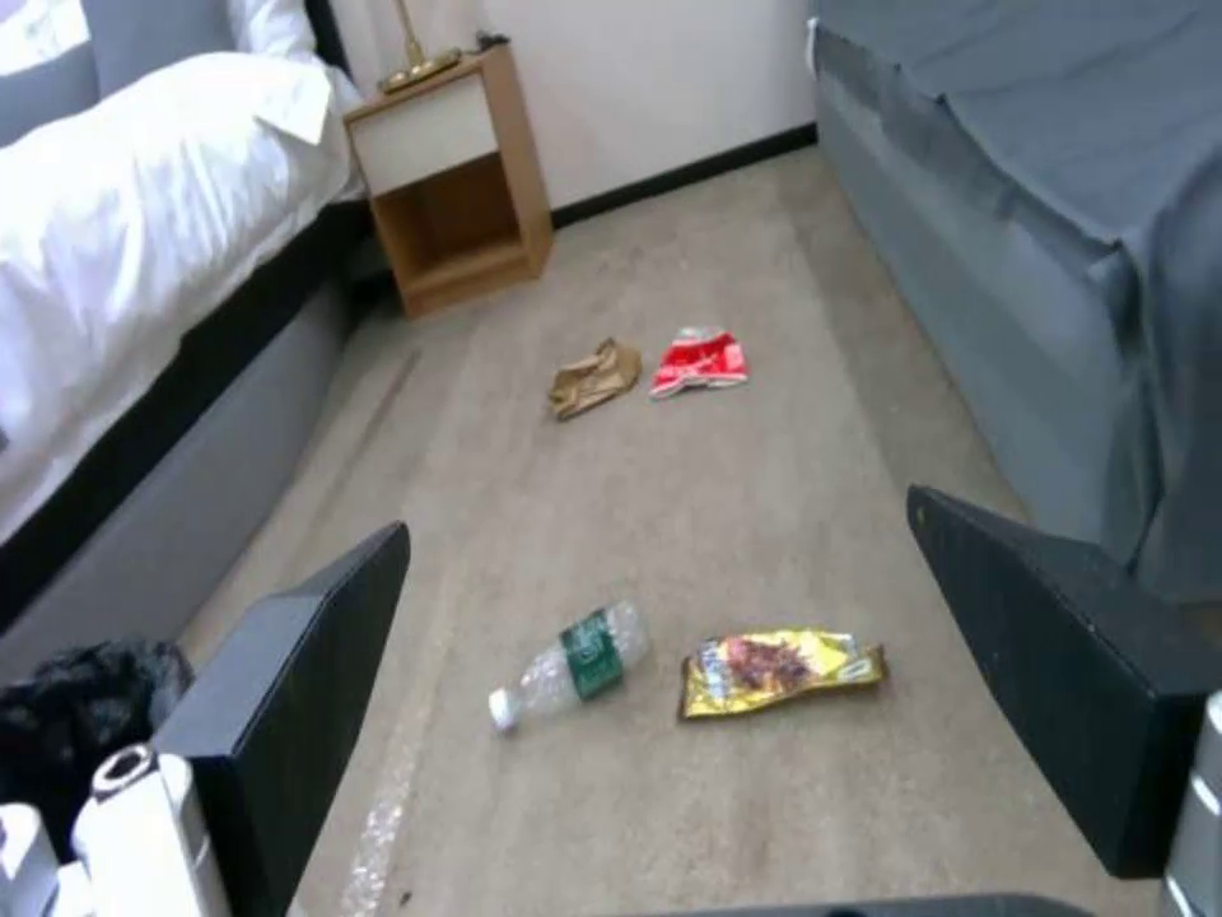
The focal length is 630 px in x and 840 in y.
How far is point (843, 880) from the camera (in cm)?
50.1
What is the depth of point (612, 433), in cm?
107.2
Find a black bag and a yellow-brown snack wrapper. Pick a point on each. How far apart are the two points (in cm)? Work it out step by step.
Black bag: pixel (99, 698), depth ≈ 50.5 cm
Yellow-brown snack wrapper: pixel (740, 673), depth ≈ 65.0 cm
Gap in the image plane ≈ 54.8 cm
Depth gap = 65.0 - 50.5 = 14.5 cm
Distance = sqrt(gap in the image plane^2 + depth gap^2) = sqrt(54.8^2 + 14.5^2) = 56.7 cm
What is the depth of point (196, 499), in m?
1.071
